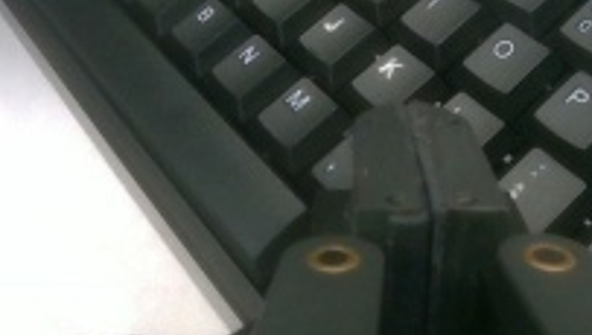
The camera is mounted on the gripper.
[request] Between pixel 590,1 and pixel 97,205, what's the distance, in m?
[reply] 0.125 m.
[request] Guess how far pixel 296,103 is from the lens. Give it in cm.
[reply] 13.6 cm.
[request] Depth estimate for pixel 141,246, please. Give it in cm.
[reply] 15.5 cm.
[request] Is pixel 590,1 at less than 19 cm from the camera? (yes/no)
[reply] Yes.
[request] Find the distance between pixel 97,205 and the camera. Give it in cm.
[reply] 16.4 cm.
